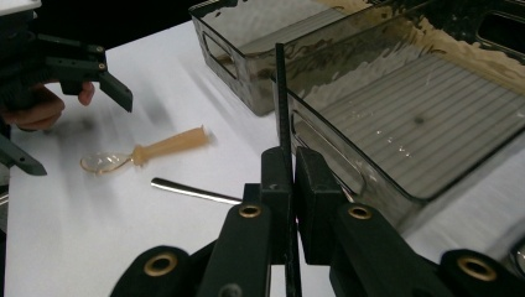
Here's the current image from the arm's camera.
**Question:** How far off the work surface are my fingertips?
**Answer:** 11.9 cm

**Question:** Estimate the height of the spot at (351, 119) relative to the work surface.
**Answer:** 0.0 cm

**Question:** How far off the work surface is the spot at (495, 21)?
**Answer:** 4.7 cm

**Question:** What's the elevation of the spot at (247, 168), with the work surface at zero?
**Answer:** 0.0 cm

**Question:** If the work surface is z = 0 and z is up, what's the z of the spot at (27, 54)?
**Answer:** 10.6 cm

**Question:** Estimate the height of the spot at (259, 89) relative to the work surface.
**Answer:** 3.9 cm

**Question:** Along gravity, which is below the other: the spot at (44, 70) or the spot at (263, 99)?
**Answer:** The spot at (263, 99)

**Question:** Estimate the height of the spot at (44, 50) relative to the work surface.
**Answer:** 10.3 cm

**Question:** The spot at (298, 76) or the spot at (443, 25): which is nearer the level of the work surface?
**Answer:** The spot at (443, 25)

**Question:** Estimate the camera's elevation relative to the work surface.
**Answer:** 21.0 cm

